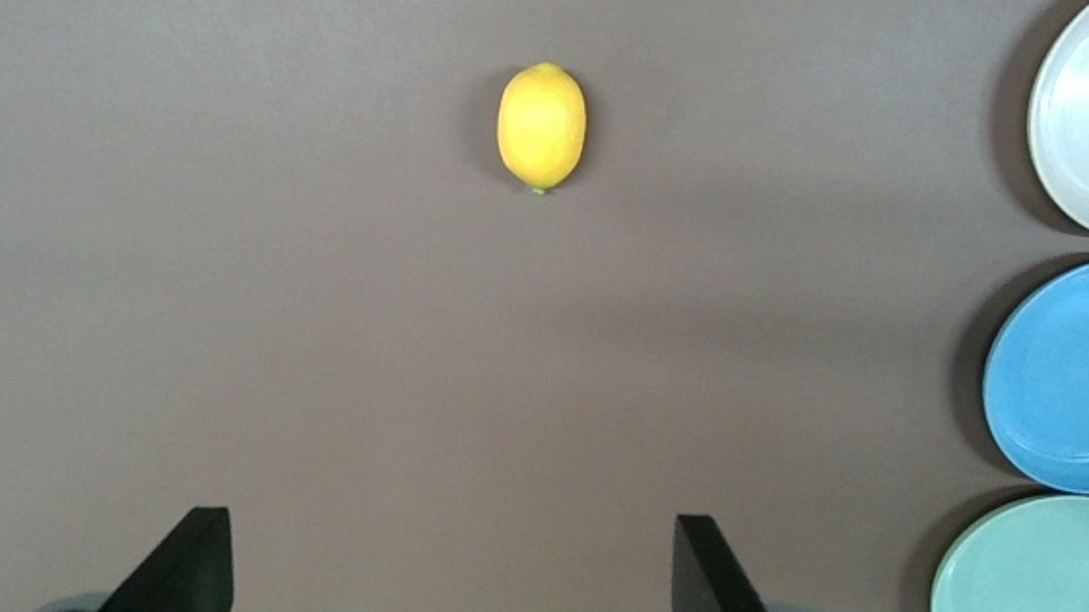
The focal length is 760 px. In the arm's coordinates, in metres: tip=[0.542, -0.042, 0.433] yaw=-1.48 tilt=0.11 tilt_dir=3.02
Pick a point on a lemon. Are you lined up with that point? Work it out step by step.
Lemon: at (544, 103)
Spot straight below the gripper: (500, 236)
Offset right in the image ≈ 0.033 m
Offset up in the image ≈ 0.100 m
Image right, in the arm's axes = (cos(yaw), sin(yaw)) = (cos(-1.48), sin(-1.48)) = (0.091, -0.996)
Image up, in the arm's axes = (-sin(yaw), cos(yaw)) = (0.996, 0.091)
Move = offset right × image right + offset up × image up = 0.033 × (0.091, -0.996) + 0.100 × (0.996, 0.091) = (0.103, -0.024) m
Target = tip + move = (0.542, -0.042) + (0.103, -0.024) = (0.645, -0.066) m
Distance to move = √(0.103² + (-0.024)²) = 0.106 m
Lined up (within 0.02 m)? 0.106 ≥ 0.02, so no
